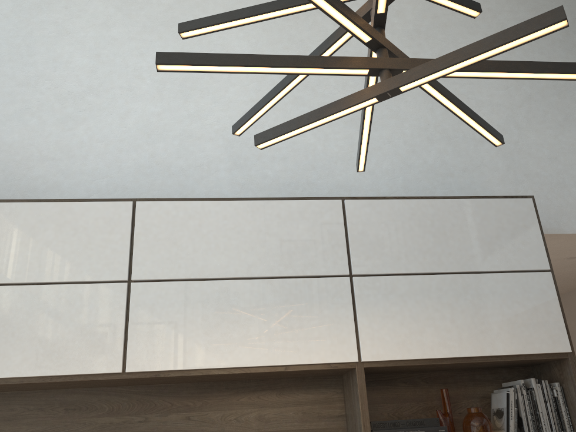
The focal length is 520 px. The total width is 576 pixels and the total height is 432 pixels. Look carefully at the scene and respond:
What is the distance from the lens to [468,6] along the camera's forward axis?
3.85 feet

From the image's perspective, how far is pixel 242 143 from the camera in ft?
9.94

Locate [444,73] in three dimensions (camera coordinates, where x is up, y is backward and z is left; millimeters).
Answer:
(248, -910, -273)

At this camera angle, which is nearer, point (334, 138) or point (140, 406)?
point (140, 406)

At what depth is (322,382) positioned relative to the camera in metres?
2.54

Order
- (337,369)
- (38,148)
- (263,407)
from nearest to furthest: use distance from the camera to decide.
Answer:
1. (337,369)
2. (263,407)
3. (38,148)

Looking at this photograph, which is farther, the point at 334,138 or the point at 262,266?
the point at 334,138

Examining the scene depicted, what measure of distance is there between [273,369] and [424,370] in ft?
2.64

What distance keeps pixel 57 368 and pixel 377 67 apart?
1.84 metres

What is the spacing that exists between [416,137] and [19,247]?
2.23 meters

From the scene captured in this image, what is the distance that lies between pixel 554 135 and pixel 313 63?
2856 mm

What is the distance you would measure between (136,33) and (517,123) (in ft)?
8.07

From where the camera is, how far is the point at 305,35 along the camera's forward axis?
3.39 meters

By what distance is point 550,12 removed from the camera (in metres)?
0.82

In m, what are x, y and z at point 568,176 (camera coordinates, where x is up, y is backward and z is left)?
(0.24, -3.17, -1.71)

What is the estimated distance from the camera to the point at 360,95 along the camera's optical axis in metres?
0.98

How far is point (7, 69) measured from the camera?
3.06 m

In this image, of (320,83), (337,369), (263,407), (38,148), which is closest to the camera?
(337,369)

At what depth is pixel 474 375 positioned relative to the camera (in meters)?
2.63

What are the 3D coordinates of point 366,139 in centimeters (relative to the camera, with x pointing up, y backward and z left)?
(21, -139, -21)

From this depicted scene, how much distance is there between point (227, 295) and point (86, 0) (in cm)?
223

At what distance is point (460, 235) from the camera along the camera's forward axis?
256cm

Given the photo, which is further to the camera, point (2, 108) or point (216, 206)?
point (2, 108)
